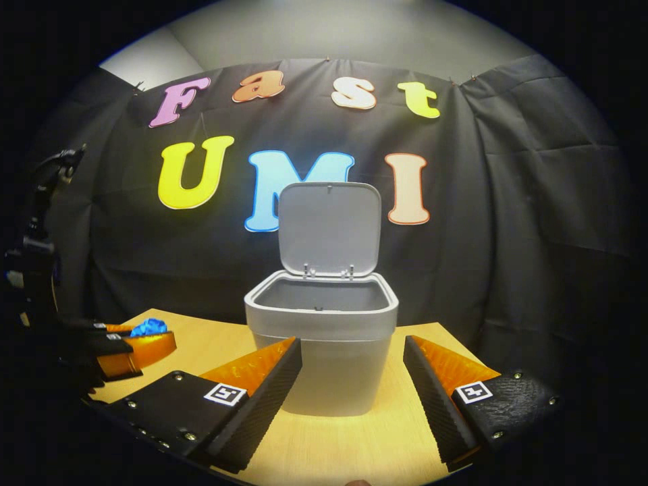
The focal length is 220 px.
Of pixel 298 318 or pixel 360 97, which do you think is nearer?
pixel 298 318

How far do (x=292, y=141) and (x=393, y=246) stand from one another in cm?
53.6

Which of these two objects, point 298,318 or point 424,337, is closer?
point 298,318

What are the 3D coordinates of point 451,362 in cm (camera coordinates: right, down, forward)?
(6.9, 7.7, 8.7)

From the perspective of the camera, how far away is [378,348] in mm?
248

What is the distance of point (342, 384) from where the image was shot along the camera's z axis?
10.18 inches

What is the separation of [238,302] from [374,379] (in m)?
0.554

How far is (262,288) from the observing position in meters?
0.330

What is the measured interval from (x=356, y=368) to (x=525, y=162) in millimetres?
922

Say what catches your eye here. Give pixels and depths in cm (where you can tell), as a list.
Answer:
- blue paper (149, 328)
- bin (322, 337): 23.7 cm

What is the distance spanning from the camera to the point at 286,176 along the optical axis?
0.653 metres

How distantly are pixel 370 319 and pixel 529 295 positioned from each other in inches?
29.91

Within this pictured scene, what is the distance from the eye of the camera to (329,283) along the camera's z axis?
42.6cm

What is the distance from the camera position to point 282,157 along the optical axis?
647 millimetres

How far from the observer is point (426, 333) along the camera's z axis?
66.2 centimetres

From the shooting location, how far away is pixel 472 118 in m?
0.656

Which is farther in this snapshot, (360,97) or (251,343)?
(360,97)

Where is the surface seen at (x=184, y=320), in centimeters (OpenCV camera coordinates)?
(-51.3, 30.3, 59.9)
